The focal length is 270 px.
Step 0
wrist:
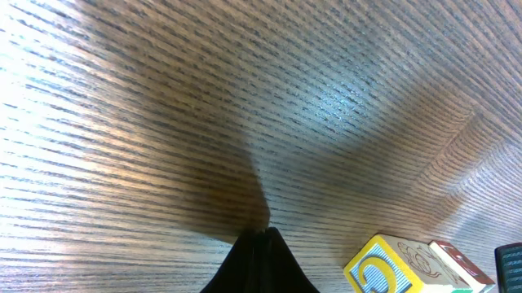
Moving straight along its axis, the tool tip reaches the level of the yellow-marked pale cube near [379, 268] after fourteen millimetres.
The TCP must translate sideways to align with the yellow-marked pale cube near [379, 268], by fifty-five millimetres right.
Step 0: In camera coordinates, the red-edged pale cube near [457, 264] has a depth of one hundred forty-two millimetres.
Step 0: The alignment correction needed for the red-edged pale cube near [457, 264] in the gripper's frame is one hundred seven millimetres right and forty-eight millimetres down.
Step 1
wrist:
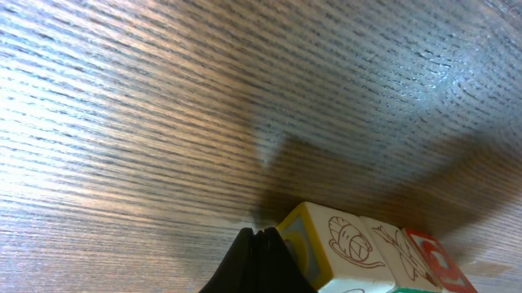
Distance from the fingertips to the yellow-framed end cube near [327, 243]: twenty-four millimetres.
